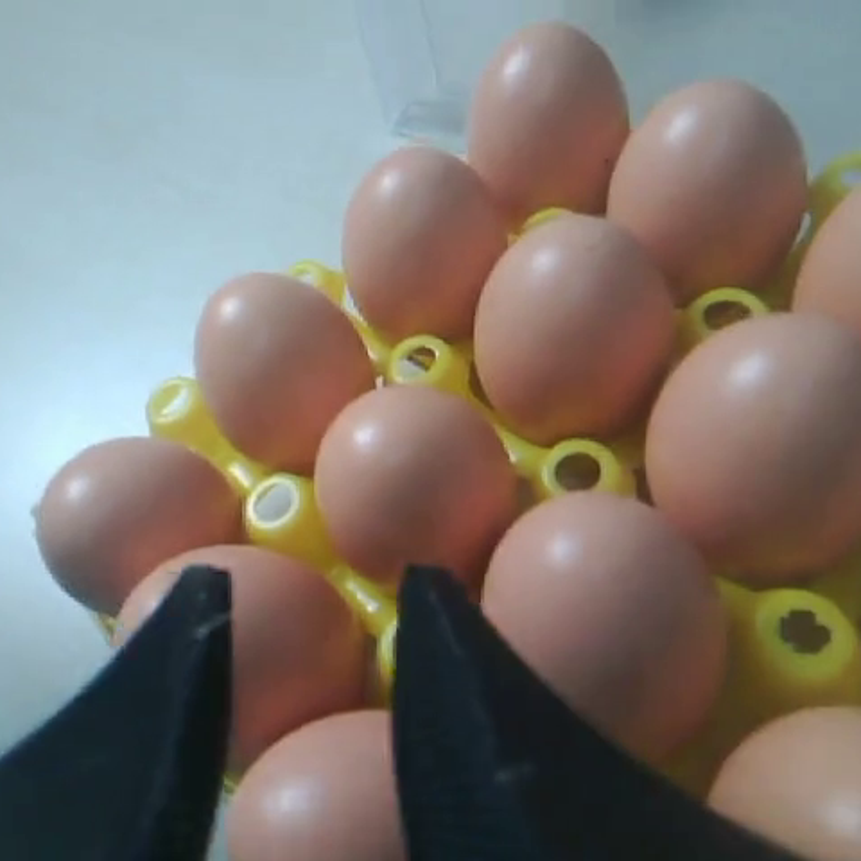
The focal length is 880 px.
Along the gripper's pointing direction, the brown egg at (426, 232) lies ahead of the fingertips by 109 mm.
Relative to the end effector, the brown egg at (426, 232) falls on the right.
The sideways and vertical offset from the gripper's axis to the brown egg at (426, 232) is 27 mm to the right and 34 mm up.
